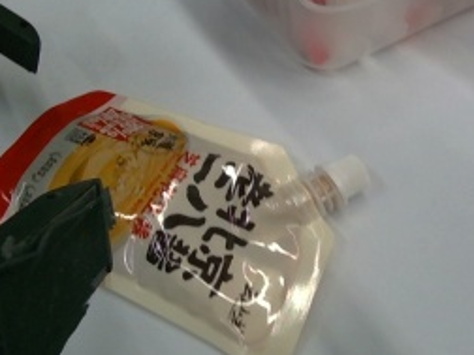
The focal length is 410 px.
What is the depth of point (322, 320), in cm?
16.3
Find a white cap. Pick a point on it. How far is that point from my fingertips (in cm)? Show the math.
Where the fingertips would meet: at (304, 192), depth ≈ 11.2 cm
White cap: at (348, 173), depth ≈ 17.8 cm
Ahead = object depth − fingertip depth = 17.8 − 11.2 = 6.6 cm
Right of the fingertips ≈ 2.5 cm
Down from the fingertips ≈ -0.4 cm
Total distance = √(ahead² + right² + down²) = √(6.6² + 2.5² + (-0.4)²) = 7.1 cm
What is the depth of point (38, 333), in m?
0.063
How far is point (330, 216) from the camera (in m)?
0.186
